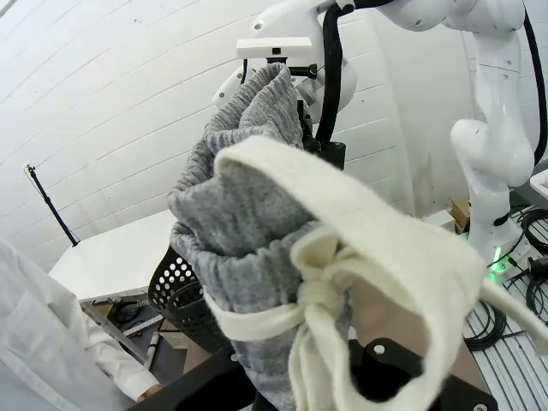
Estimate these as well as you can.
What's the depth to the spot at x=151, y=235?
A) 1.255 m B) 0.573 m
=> A) 1.255 m
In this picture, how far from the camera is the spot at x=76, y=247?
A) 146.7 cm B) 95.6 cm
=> A) 146.7 cm
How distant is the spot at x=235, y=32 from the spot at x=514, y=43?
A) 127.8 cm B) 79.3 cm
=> A) 127.8 cm
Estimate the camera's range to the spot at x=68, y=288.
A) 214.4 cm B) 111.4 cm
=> B) 111.4 cm
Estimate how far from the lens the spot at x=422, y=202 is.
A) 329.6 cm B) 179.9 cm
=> B) 179.9 cm
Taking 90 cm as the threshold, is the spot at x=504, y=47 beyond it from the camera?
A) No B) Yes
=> A) No
